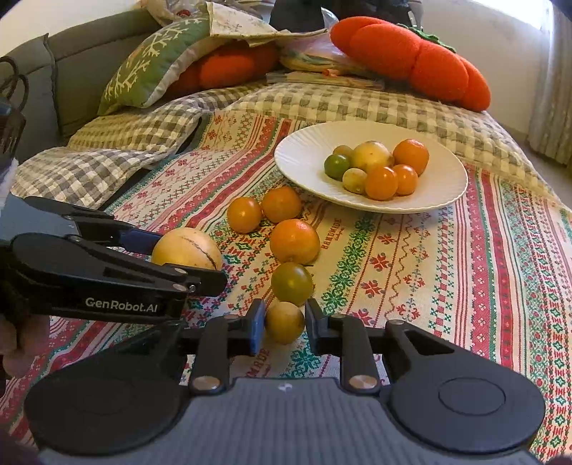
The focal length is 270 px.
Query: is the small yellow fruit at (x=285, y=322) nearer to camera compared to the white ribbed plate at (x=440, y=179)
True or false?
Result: true
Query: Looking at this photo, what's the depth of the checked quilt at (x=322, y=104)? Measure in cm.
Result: around 37.4 centimetres
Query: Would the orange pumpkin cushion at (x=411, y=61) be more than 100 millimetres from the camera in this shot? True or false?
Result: true
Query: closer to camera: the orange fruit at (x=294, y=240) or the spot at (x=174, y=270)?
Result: the spot at (x=174, y=270)
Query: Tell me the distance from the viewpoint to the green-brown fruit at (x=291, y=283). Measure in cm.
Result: around 18.0 centimetres
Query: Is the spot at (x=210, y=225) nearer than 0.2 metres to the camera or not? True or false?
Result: false
